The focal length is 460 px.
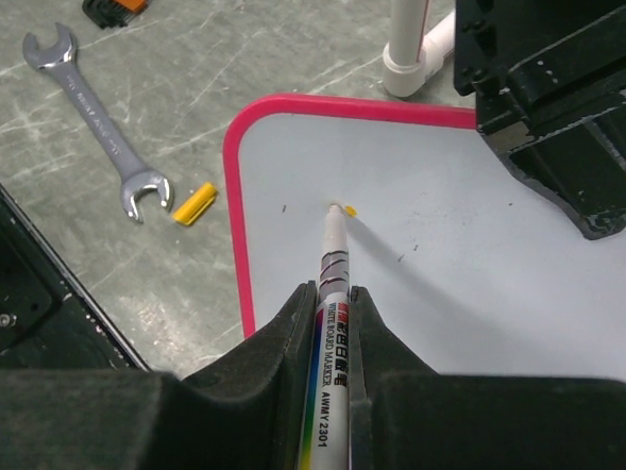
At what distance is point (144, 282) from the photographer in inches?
15.29

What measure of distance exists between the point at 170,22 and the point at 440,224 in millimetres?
377

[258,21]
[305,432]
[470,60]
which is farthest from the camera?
[258,21]

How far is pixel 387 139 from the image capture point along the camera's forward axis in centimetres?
16.3

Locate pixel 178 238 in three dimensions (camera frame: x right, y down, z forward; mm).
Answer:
(-111, 3, 393)

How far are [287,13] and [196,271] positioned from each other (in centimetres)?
25.0

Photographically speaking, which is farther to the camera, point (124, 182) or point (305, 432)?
point (124, 182)

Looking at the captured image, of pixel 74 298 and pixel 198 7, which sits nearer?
pixel 74 298

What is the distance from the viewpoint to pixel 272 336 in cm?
9.7

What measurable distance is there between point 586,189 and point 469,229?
1.77 inches

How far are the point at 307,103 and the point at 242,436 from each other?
0.129 meters

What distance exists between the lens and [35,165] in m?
0.426

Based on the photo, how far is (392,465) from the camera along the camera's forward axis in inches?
1.19

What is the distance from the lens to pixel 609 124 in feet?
0.392

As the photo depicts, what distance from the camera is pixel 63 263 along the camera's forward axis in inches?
15.84

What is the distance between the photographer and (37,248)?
405 millimetres

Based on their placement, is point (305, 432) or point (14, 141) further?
point (14, 141)

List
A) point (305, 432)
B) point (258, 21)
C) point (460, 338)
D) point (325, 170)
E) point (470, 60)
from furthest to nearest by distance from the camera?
point (258, 21) > point (460, 338) > point (325, 170) > point (470, 60) > point (305, 432)

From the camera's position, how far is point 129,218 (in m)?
0.403

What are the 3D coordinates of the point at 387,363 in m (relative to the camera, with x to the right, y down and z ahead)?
(0.013, 0.023, 0.081)

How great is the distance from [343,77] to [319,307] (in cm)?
32.4

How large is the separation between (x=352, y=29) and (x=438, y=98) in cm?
10.4

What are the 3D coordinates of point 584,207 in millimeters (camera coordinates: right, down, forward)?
(92, -9, 148)
